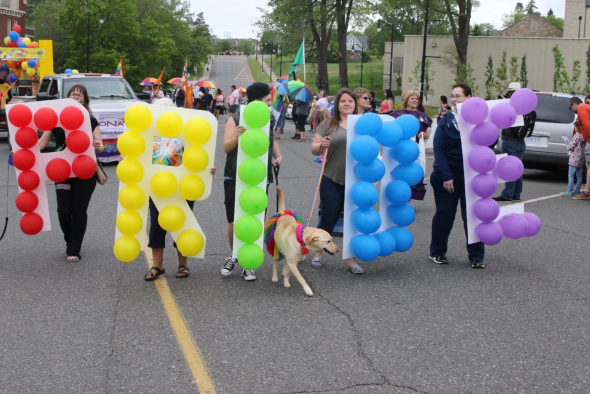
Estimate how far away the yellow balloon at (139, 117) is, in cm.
591.4
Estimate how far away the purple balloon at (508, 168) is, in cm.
688.7
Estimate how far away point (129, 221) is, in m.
6.066
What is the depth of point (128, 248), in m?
6.098
